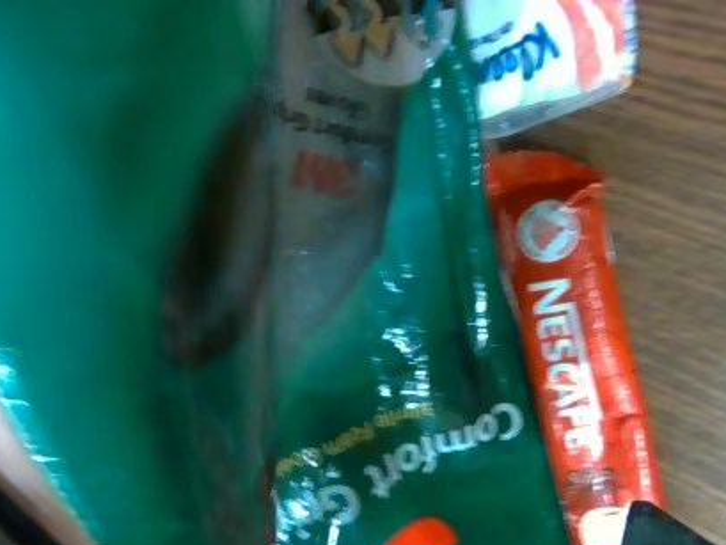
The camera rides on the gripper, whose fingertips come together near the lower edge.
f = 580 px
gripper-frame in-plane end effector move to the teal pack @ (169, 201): Left by 26 millimetres, up by 57 millimetres
